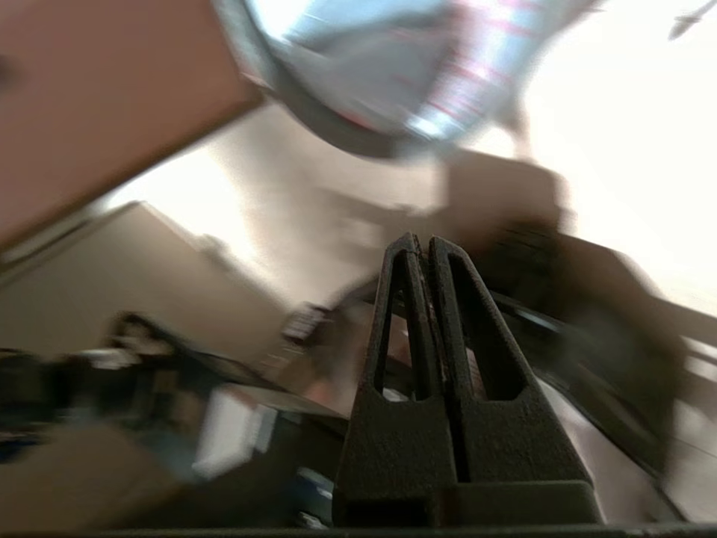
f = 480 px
Q1. Camera-to-spot at pixel (321, 421) range?
A1. 0.476 m

Q2. More than 0.33 m between the camera and the spot at pixel (63, 146)?
A2. yes

Q3. Determine whether the spot at pixel (579, 259) or the spot at pixel (365, 175) is closer to the camera.
A3. the spot at pixel (579, 259)

